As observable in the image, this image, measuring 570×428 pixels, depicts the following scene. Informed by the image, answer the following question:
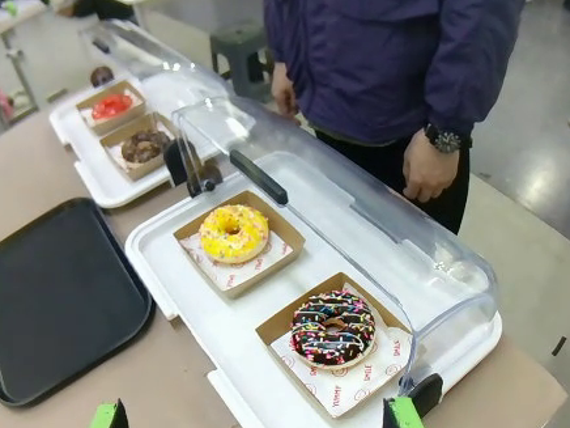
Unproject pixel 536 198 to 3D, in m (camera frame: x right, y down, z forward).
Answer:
(1.074, -0.087, 1.833)

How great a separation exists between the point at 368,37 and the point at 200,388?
0.513 m

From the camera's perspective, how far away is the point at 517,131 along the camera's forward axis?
217.9 centimetres

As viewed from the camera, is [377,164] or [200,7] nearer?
[377,164]

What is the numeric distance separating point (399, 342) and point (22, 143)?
3.083 feet

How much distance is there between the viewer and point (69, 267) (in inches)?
26.65

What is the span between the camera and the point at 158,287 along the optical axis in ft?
1.949

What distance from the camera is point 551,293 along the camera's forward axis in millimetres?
1467

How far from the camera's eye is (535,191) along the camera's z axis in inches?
73.45

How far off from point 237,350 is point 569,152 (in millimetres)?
2139

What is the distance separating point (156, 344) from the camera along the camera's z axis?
55.8 centimetres

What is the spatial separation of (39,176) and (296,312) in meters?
0.645

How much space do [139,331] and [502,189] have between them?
1.754 m

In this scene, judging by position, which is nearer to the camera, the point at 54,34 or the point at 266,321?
the point at 266,321

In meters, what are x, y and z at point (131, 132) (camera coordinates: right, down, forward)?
(-0.301, -0.164, 0.894)

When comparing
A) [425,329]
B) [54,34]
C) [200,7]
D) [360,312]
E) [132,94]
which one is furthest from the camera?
[54,34]

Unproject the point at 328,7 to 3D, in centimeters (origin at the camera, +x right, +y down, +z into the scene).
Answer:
(6.3, -30.2, 64.4)

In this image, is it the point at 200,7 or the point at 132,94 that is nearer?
the point at 132,94

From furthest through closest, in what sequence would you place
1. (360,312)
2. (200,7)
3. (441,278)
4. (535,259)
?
1. (200,7)
2. (535,259)
3. (360,312)
4. (441,278)

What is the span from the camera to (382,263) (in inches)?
16.69

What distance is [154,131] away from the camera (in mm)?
869

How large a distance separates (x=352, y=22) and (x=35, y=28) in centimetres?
319.8

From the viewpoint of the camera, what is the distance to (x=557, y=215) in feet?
5.740
